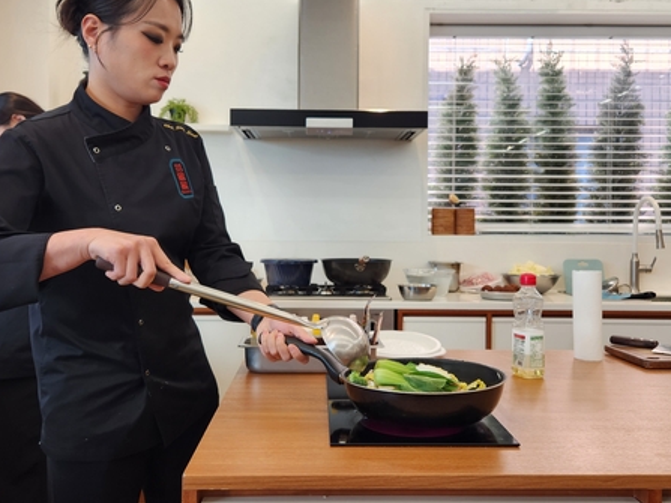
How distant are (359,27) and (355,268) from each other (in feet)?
4.75

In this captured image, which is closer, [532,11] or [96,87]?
[96,87]

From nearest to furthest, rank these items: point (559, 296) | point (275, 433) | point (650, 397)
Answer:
point (275, 433), point (650, 397), point (559, 296)

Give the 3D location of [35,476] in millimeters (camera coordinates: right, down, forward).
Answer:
(-954, 714, 2057)

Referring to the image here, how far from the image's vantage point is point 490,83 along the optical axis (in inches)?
161

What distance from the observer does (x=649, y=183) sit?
4.14m

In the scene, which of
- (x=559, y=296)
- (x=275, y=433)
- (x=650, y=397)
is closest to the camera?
(x=275, y=433)

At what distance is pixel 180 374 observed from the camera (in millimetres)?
1410

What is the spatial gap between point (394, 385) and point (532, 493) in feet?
0.97

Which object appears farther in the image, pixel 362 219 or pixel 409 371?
pixel 362 219

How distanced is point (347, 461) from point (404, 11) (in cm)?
333

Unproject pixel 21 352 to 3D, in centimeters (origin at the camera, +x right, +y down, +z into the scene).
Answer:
(-95, 30, 196)

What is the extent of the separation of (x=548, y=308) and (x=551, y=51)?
1.85 meters

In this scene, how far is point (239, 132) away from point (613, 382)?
2.61 metres

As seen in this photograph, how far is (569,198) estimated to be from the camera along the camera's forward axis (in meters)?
4.13

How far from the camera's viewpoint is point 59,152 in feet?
4.29

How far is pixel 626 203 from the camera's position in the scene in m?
4.13

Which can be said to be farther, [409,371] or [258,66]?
[258,66]

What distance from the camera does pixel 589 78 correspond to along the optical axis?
4096 millimetres

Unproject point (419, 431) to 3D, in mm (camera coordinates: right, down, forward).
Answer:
(153, 326, 1166)

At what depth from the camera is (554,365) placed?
1.79 meters

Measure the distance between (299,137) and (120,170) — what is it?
2.48 m

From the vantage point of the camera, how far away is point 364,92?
3869 mm
